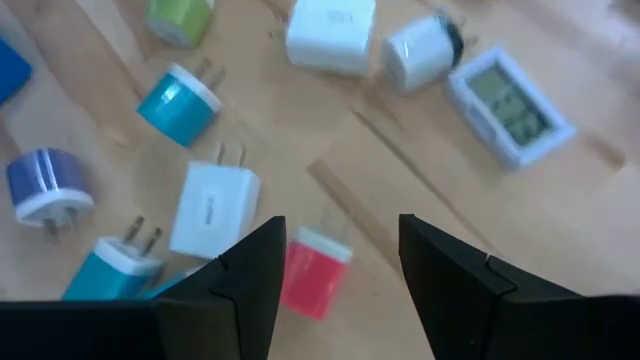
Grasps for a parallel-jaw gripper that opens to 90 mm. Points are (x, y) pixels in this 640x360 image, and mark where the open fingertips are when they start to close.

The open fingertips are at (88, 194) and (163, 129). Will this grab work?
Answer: No

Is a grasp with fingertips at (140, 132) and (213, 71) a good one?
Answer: Yes

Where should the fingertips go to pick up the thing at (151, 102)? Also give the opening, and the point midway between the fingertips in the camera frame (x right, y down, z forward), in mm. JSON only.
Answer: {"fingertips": [[127, 116], [257, 112]], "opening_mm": 82, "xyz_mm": [-76, -39, 195]}

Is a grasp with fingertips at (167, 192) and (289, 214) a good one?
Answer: Yes

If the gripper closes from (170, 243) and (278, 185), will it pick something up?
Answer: Yes

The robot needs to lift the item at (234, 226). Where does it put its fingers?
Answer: [[176, 206], [273, 223]]

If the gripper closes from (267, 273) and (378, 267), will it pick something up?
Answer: Yes

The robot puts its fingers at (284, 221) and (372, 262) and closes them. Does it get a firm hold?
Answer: Yes

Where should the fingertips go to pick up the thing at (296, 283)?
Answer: [[274, 253], [359, 290]]

